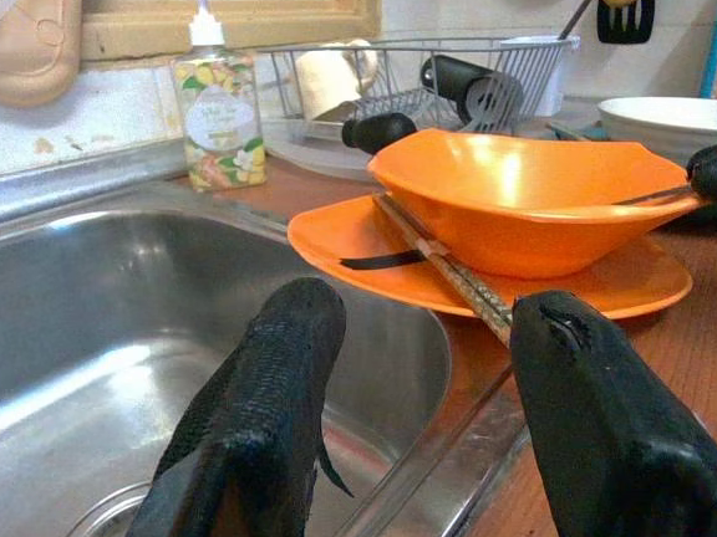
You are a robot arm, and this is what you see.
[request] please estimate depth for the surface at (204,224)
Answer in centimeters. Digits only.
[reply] 43.2
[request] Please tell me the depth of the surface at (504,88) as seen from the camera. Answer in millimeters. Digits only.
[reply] 607
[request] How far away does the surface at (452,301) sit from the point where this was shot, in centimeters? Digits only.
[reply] 24.7
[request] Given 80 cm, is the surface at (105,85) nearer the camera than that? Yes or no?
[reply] yes
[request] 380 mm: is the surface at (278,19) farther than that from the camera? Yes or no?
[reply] yes
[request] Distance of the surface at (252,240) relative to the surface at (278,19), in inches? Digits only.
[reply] 15.8
